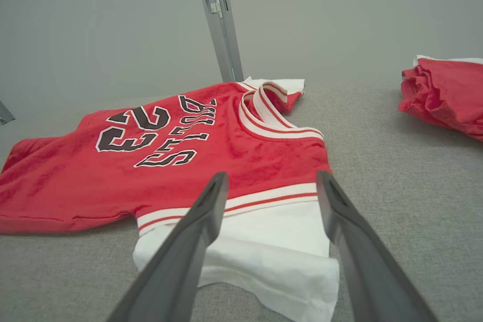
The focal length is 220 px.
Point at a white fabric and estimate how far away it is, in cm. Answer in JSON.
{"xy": [266, 257], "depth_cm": 14.0}
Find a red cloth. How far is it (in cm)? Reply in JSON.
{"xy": [477, 99], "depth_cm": 22.8}
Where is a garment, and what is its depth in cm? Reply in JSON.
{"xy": [131, 167], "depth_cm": 25.3}
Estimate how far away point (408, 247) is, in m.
0.16
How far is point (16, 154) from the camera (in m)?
0.27
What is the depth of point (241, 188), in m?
0.21
